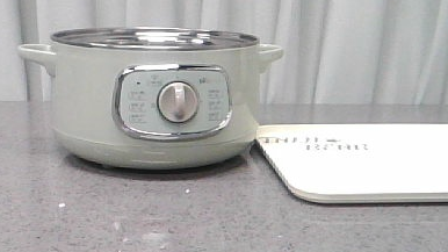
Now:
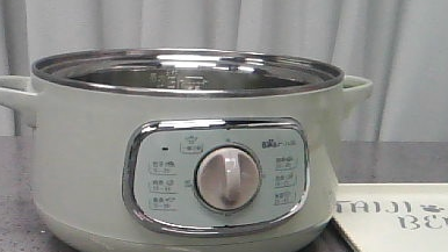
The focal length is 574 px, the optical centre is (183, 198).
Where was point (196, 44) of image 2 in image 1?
[164, 25]
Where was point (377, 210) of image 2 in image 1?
[294, 141]
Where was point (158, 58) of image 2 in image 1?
[136, 34]
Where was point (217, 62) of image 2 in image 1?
[178, 37]
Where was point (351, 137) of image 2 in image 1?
[291, 100]
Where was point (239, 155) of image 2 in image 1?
[184, 87]
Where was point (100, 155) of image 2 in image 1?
[98, 89]
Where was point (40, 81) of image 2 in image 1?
[57, 45]
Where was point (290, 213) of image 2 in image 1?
[220, 126]
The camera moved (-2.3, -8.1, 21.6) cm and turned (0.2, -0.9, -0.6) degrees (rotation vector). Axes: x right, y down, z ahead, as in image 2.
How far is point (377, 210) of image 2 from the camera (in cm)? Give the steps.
In image 1: (294, 141)
Lens distortion: small
Corrected for the turn = (294, 141) rotated by (-0.2, 0.9, 0.6) degrees = (304, 144)
Disparity in x = 304 - 377 = -73 px
Pixels from centre = 304 - 183 = 121 px
Depth = (focal length * move right - pixels from centre * move ahead) / disparity = (574 * (-2.3) - 121 * 21.6) / (-73) = (-1320.2 - 2613.6) / (-73) = -3933.8 / (-73) = 53.9 cm
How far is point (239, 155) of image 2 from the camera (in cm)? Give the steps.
In image 1: (184, 87)
Lens distortion: small
Corrected for the turn = (184, 87) rotated by (-0.2, 0.9, 0.6) degrees = (194, 89)
Disparity in y = 89 - 155 = -66 px
Pixels from centre = 89 - 198 = -109 px
Depth = (focal length * move down - pixels from centre * move ahead) / disparity = (574 * (-8.1) - (-109) * 21.6) / (-66) = (-4649.4 - (-2354.4)) / (-66) = -2295 / (-66) = 34.8 cm
